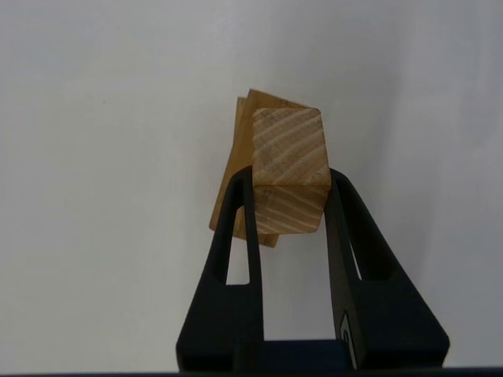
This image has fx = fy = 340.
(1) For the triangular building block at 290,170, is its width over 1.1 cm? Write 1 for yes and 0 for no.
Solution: 1
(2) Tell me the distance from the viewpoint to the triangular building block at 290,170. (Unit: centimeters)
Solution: Approx. 11.0 cm
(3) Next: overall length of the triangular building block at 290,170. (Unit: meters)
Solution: Approx. 0.047 m
